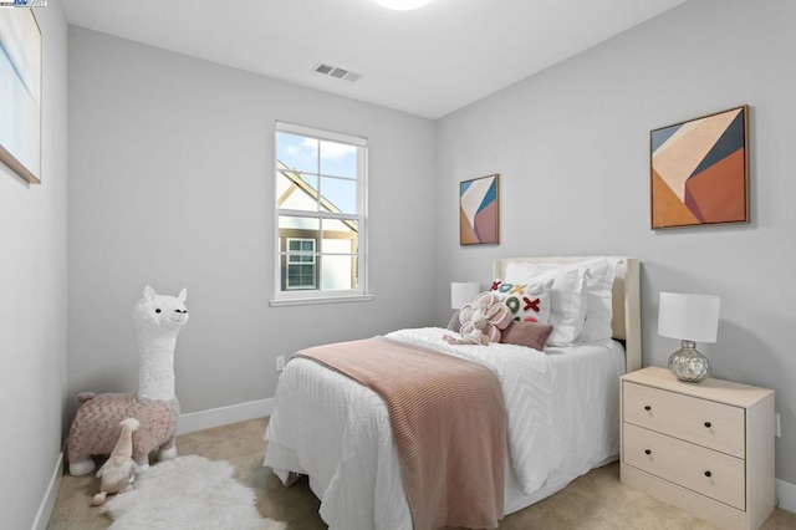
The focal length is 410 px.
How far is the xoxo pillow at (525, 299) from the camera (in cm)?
247.3
